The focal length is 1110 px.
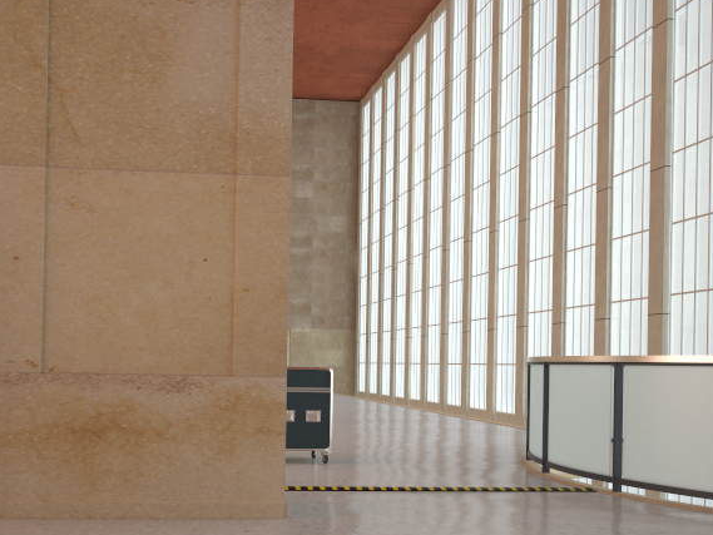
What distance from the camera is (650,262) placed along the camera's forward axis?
27.4 meters

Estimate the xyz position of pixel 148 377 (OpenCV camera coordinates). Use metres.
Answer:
(-2.10, 1.11, 11.08)

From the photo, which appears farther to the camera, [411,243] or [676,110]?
[411,243]

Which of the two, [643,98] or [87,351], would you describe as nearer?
[87,351]

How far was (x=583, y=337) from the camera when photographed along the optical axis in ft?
104

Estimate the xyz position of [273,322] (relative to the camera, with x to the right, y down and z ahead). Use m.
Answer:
(-0.85, 0.57, 11.35)

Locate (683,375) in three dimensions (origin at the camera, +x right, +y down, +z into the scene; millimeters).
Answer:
(3846, 1280, 13221)

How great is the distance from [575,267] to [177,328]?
23.0 metres

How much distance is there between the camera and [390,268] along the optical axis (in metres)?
57.8

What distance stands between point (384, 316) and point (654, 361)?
45445mm

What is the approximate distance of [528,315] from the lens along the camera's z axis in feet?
119

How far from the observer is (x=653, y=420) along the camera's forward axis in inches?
536

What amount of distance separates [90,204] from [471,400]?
107 ft

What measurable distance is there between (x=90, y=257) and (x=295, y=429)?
7085 mm

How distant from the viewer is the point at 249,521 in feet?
35.7

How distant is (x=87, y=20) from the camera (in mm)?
11297

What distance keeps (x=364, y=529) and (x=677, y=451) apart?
4.57 metres

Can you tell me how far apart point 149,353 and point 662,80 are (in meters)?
19.5

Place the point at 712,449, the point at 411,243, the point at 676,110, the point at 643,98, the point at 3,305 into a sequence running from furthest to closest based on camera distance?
the point at 411,243 > the point at 643,98 > the point at 676,110 > the point at 712,449 > the point at 3,305

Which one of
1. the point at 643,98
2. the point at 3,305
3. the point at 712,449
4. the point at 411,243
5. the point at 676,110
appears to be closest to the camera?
the point at 3,305

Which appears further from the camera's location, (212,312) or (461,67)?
(461,67)

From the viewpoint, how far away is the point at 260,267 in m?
11.4

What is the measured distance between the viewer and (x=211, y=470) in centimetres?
1111
